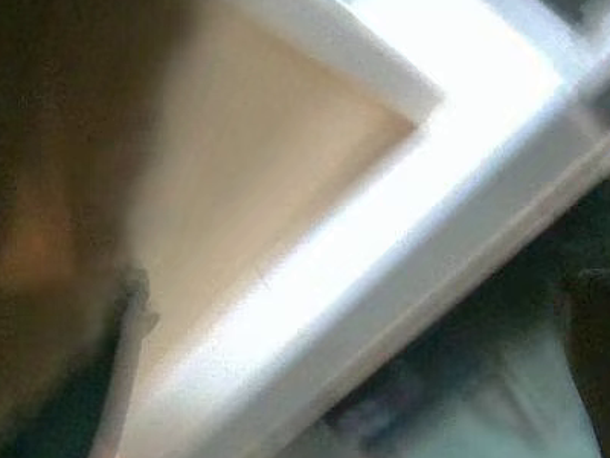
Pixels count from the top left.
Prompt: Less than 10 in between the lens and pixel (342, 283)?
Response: No

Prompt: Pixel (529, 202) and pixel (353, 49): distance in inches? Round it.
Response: 10 in

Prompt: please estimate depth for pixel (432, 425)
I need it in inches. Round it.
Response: 31 in

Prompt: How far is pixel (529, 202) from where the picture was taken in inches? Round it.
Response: 22 in

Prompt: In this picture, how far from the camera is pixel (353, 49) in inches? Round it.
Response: 16 in

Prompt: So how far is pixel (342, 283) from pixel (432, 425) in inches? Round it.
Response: 15 in

